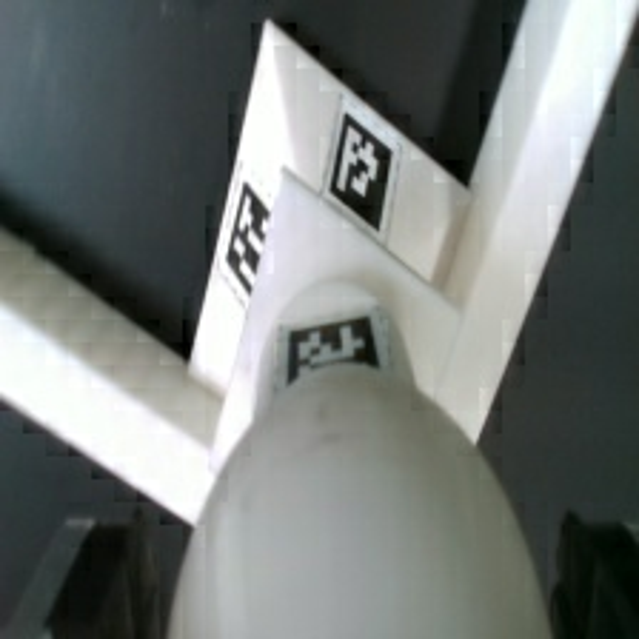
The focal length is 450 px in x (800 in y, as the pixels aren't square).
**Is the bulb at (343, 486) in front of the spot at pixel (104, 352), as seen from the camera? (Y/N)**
Y.

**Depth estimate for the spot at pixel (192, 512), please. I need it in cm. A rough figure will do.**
17 cm.

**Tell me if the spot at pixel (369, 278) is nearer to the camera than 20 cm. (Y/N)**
Y.

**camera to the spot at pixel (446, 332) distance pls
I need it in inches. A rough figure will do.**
5 in.

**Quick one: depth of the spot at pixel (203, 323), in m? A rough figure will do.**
0.18 m.

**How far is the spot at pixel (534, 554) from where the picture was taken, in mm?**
220 mm.

